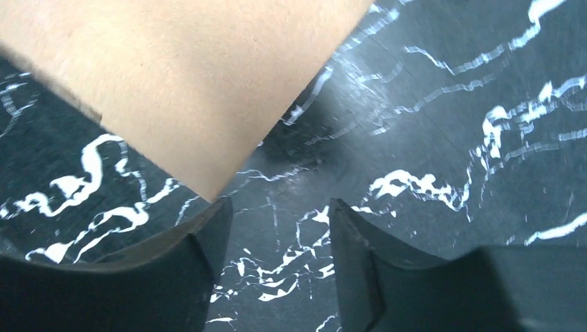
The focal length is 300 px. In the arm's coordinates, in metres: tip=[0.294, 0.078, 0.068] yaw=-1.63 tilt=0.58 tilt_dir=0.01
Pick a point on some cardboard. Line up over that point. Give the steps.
Cardboard: pixel (190, 70)
Going straight down, the gripper lands at: (284, 172)
Gap right in the picture: about -0.034 m
Gap up in the picture: about 0.062 m
Picture right, in the arm's axes = (cos(yaw), sin(yaw)) = (cos(-1.63), sin(-1.63)) = (-0.059, -0.998)
Picture up, in the arm's axes = (-sin(yaw), cos(yaw)) = (0.998, -0.059)
Move = gap right * picture right + gap up * picture up = -0.034 * (-0.059, -0.998) + 0.062 * (0.998, -0.059) = (0.064, 0.030) m
New position = tip + move = (0.294, 0.078) + (0.064, 0.030) = (0.358, 0.108) m
Distance to move = sqrt(0.064^2 + 0.030^2) = 0.071 m
Already lined up (within 0.02 m)? 0.071 >= 0.02, so no
